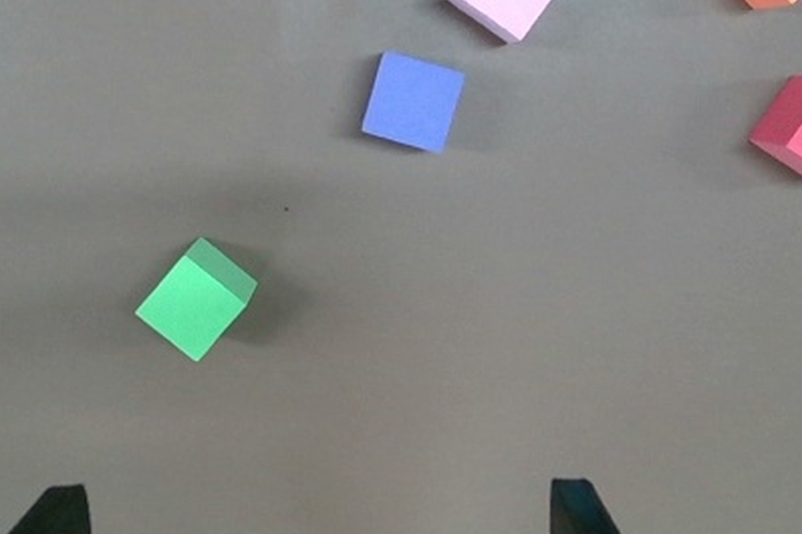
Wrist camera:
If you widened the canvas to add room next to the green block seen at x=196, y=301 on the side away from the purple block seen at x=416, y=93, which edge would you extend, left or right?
left
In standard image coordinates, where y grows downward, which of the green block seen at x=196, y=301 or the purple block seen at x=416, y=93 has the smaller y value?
the purple block
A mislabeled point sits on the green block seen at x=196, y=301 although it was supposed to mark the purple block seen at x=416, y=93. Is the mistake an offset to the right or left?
left
